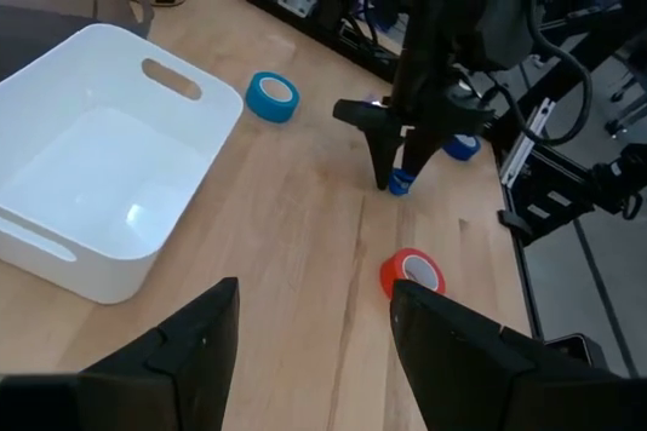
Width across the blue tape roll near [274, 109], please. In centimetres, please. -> 5.9 cm
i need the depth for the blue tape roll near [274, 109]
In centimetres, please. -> 45.5 cm
